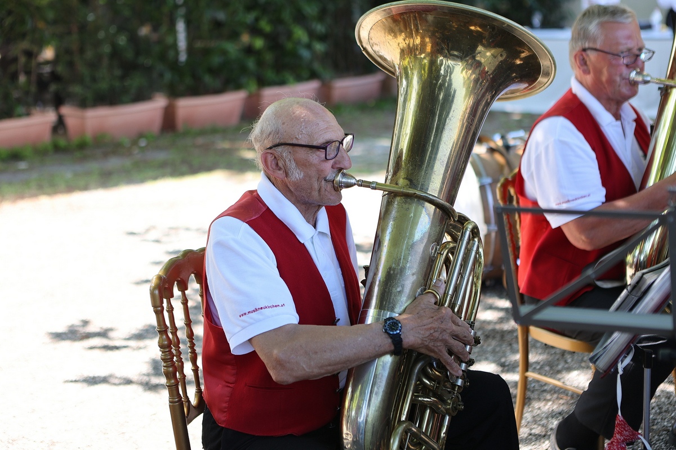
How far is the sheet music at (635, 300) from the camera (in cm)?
172.7
